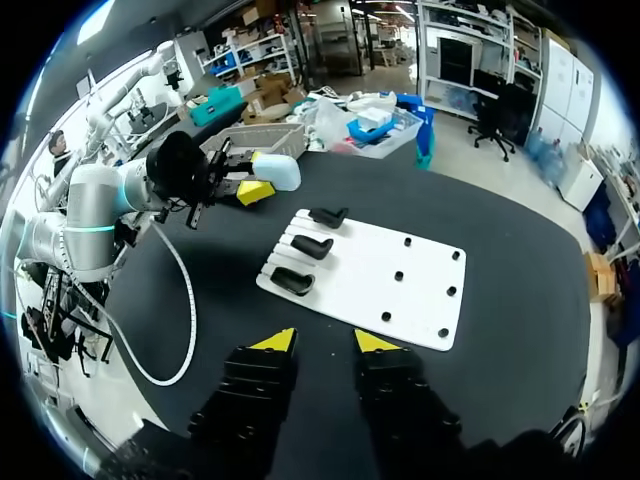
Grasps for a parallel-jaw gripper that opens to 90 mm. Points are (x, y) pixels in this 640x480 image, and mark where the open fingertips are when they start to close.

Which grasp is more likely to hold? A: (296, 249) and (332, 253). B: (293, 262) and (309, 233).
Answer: B

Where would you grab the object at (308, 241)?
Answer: [[306, 264], [319, 239]]

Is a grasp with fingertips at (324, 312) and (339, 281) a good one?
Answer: No

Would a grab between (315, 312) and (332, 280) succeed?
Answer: No

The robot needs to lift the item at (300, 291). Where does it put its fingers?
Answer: [[287, 300], [303, 270]]

